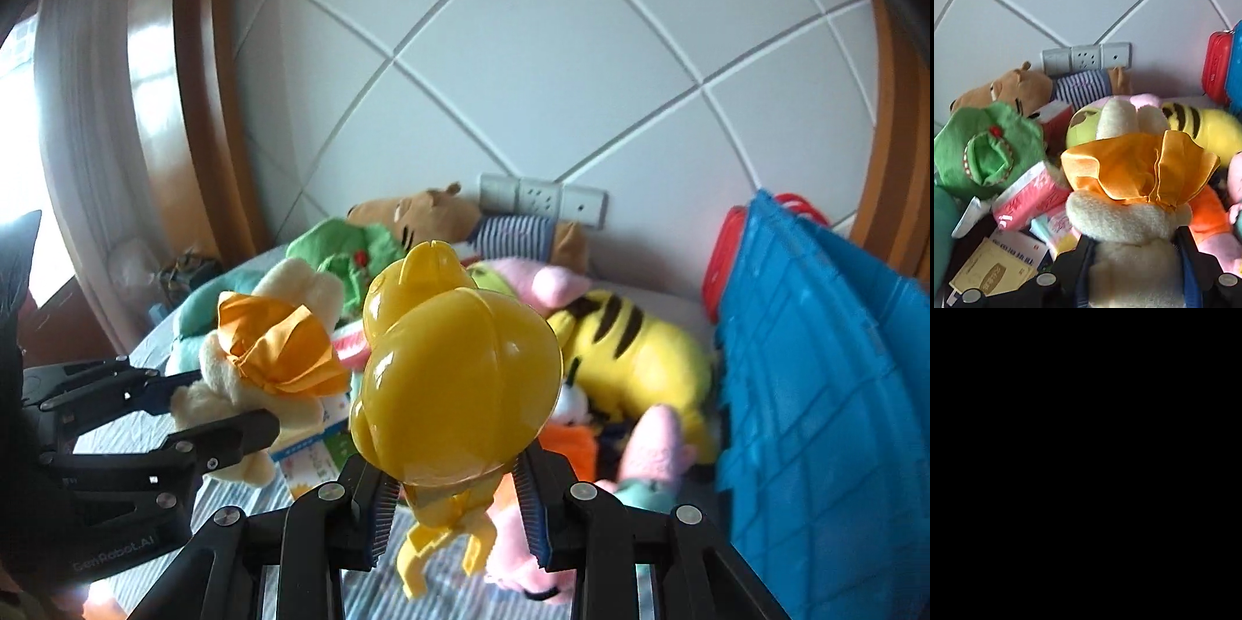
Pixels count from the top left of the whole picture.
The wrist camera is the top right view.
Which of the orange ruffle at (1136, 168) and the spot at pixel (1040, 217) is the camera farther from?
The farther one is the spot at pixel (1040, 217).

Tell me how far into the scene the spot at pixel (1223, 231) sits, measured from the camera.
Around 0.313m.

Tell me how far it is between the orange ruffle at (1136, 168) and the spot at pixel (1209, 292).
Best guess: 0.059m.

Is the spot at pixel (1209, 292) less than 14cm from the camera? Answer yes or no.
yes

